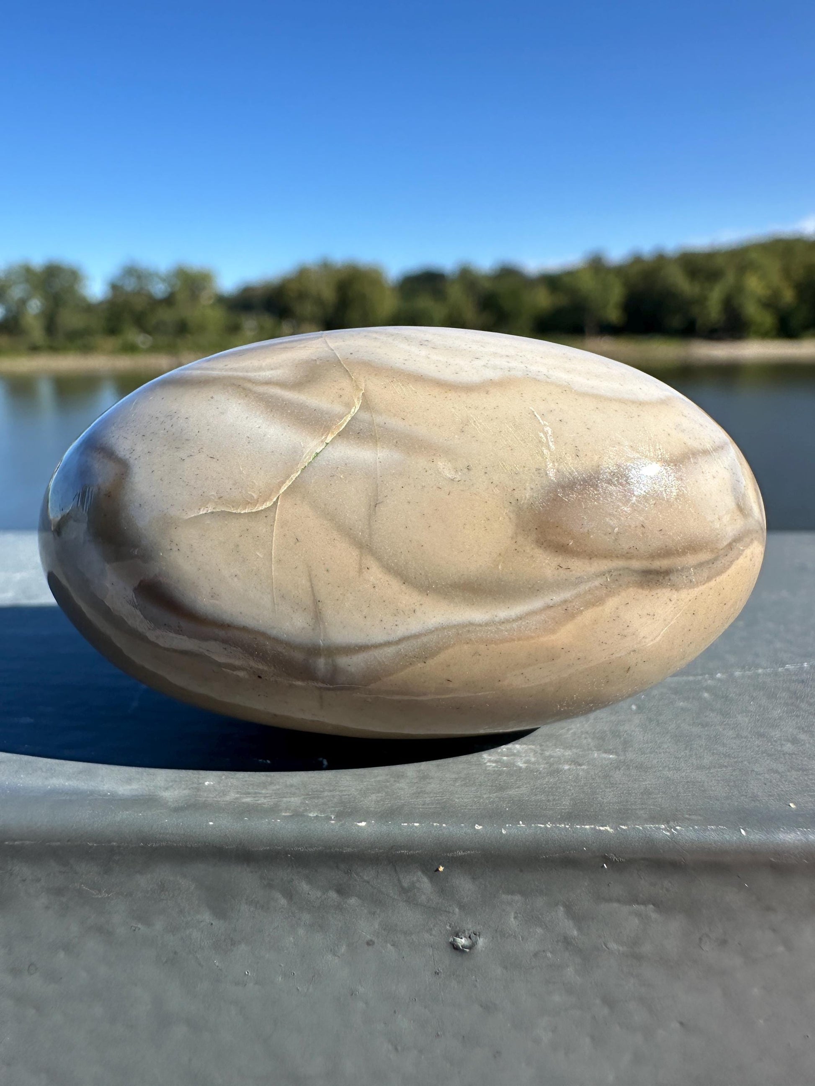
What is the length of the egg-shaped stone near (404, 535) at its widest or tallest, whichever is longer?
A) 1.5 inches B) 2.7 inches C) 4.7 inches D) 0.9 inches
Answer: B)
What's the actual width across the egg-shaped stone near (404, 535)?
A) 7.1 inches B) 0.7 inches C) 3.3 inches D) 1.5 inches
Answer: D)
At what distance from the camera does the egg-shaped stone near (404, 535) appear?
A) 2.0 inches B) 15.1 inches C) 7.7 inches D) 4.0 inches
Answer: D)
